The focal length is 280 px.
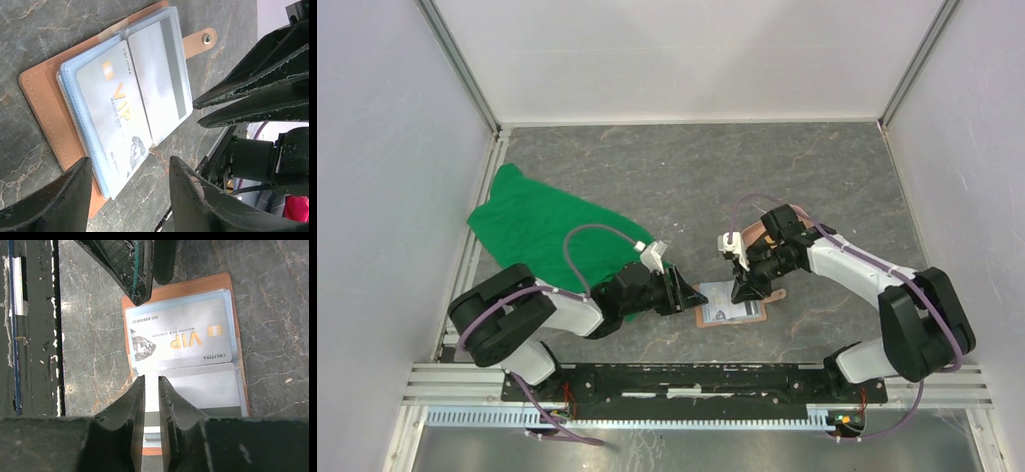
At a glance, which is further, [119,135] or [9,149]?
[119,135]

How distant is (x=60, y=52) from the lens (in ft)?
0.502

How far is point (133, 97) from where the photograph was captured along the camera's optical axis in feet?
0.629

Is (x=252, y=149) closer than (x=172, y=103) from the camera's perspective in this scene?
No

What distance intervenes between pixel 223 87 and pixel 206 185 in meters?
0.096

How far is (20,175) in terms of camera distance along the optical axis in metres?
0.134

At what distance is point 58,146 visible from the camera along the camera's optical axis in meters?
0.150

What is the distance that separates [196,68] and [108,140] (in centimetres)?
18.6

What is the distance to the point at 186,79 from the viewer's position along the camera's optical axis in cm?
24.7

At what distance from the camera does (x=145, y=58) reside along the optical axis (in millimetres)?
202

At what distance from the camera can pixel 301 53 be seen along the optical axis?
0.152m

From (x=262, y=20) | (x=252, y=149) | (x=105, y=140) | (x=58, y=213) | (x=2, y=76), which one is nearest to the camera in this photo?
(x=58, y=213)

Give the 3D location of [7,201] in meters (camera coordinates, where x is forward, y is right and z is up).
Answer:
(0.128, -0.072, -0.042)

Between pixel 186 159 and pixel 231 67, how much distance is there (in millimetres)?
201

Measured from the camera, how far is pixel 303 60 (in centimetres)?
15.3

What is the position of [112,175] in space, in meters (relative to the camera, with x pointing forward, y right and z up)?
(0.177, -0.028, -0.039)

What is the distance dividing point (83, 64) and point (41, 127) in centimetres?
4.1

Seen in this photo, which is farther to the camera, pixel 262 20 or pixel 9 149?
pixel 262 20

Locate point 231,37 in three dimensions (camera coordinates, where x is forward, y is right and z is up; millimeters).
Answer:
(440, 118, 121)

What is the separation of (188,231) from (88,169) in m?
0.057

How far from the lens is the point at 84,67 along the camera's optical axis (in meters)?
0.150

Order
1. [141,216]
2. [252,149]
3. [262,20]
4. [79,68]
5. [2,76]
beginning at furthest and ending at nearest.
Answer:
[262,20] > [252,149] > [141,216] > [79,68] > [2,76]

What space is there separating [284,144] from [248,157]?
1.97 inches
